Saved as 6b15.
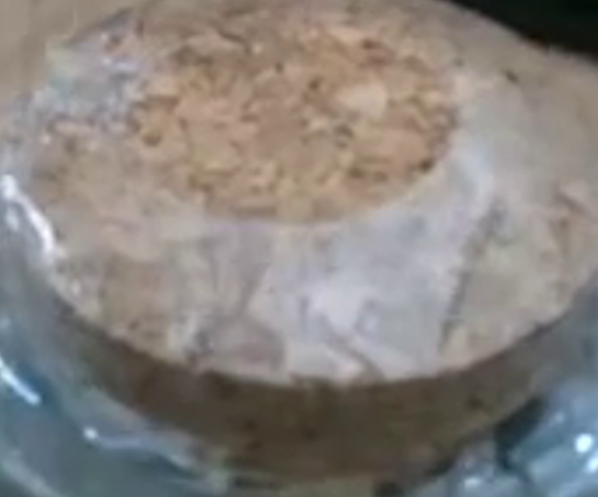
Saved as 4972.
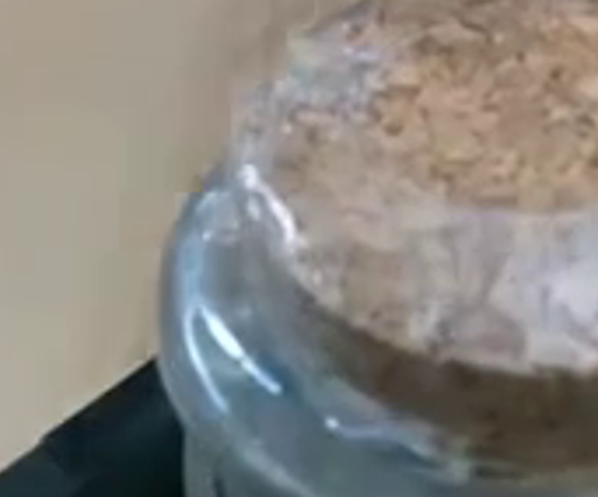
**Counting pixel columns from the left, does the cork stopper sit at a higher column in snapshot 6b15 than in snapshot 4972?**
no

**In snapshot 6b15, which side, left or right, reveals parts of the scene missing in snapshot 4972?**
right

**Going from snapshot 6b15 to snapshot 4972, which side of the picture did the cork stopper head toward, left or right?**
right

